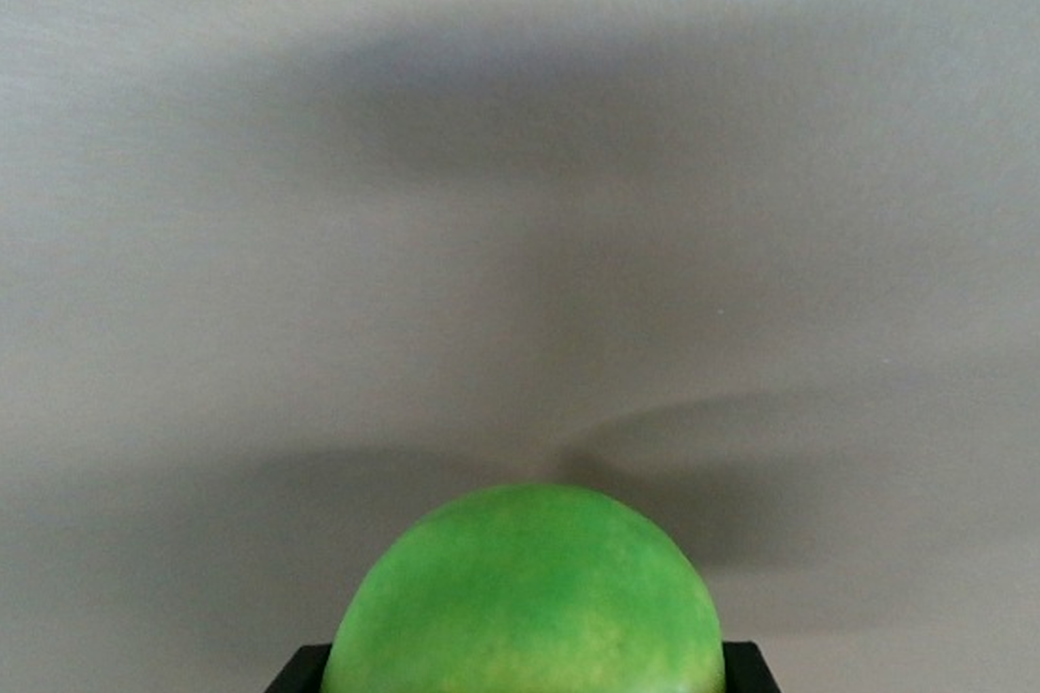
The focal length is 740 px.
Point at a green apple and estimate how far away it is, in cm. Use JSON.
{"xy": [524, 688], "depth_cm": 11.5}
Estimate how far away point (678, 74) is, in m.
0.141
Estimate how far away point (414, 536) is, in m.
0.138
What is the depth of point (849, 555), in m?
0.193
